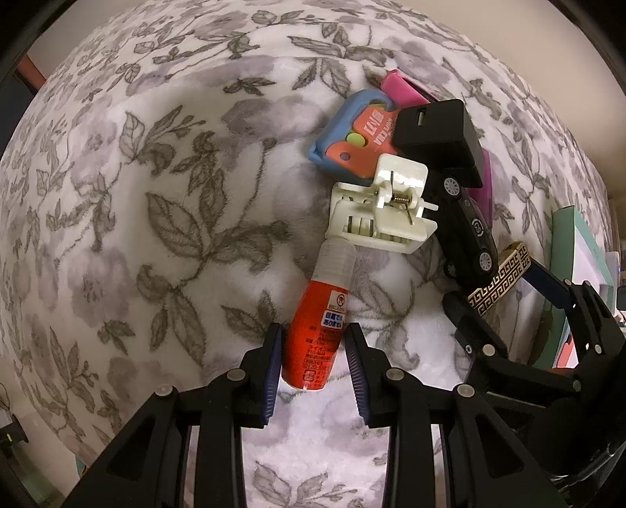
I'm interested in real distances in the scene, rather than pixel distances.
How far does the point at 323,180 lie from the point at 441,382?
0.147 meters

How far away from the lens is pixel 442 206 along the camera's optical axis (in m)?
0.107

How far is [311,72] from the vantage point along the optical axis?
0.133 metres

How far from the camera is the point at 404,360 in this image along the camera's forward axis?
0.128 metres

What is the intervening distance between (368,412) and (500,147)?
0.233m

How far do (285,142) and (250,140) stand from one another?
0.021m

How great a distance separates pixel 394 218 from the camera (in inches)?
3.48

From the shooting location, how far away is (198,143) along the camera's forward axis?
0.416 feet

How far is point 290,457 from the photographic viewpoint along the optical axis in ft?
0.386

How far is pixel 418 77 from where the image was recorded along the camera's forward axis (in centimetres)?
14.3

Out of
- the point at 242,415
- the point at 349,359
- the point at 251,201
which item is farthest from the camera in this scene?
the point at 251,201

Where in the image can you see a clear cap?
(335, 262)

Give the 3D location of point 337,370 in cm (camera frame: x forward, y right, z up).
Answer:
(12.4, 1.4, -5.7)

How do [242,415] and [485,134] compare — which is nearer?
[242,415]

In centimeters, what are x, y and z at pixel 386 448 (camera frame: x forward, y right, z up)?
(12.3, 5.0, -12.0)

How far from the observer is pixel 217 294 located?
122mm

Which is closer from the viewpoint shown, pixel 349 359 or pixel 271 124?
pixel 349 359

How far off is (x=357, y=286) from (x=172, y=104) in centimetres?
18.6
